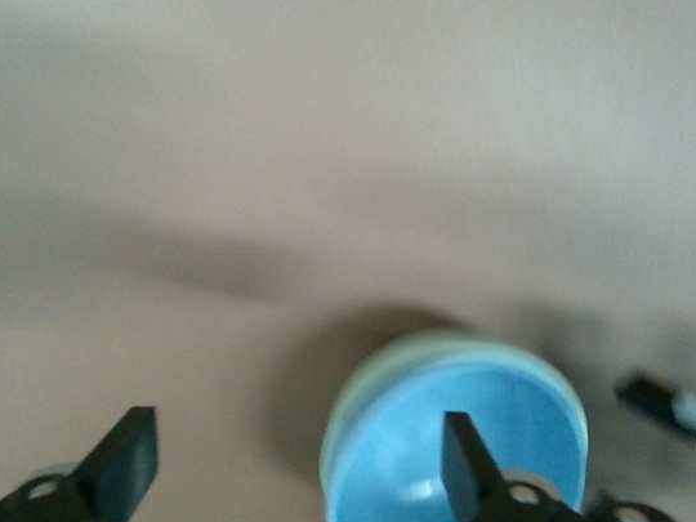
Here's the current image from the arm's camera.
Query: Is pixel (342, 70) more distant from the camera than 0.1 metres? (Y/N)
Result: Y
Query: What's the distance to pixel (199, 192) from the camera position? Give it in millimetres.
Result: It's roughly 249 millimetres from the lens.
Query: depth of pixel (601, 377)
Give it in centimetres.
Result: The depth is 30.9 centimetres.
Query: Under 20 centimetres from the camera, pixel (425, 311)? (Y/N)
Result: N
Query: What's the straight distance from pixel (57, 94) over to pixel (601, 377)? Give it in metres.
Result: About 0.337 metres apart.
